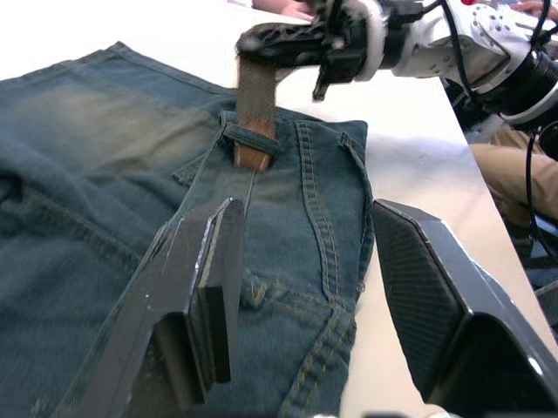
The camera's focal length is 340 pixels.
distance between the spot at <248, 57> and the spot at <106, 306> (cm)	21.4
d(the spot at <76, 206>, the spot at <203, 210>) (cm)	17.9
the spot at <248, 57> camera range (cm)	28.1
measured depth of the spot at <274, 27> (cm)	28.2
nearer to lens (the spot at <425, 380> / the spot at <106, 306>)	spot at <425, 380>
camera depth of the spot at <203, 210> (cm)	8.0
